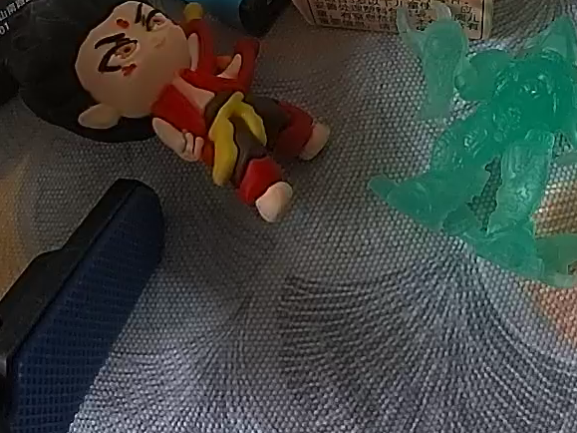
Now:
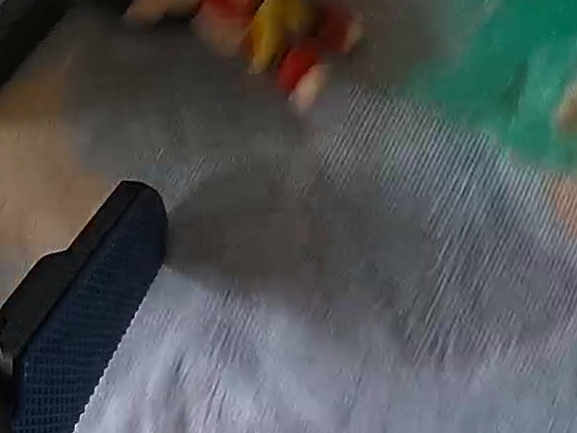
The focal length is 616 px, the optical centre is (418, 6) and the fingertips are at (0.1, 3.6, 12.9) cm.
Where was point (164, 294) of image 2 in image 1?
[135, 409]
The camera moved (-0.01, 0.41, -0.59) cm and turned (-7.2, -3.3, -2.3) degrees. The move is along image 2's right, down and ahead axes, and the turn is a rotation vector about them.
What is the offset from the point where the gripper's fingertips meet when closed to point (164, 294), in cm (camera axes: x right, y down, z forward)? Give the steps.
In image 1: (135, 409)
Lens distortion: too large to triangulate
Depth ≈ 10.2 cm
Right of the camera ≈ -4.9 cm
Down from the camera ≈ 5.5 cm
From the fingertips = (right, down, depth) − fingertips = (-4.9, 5.5, 10.2) − (0.1, 3.6, 12.9) = (-5.0, 1.9, -2.7) cm
Between the fingers? maybe
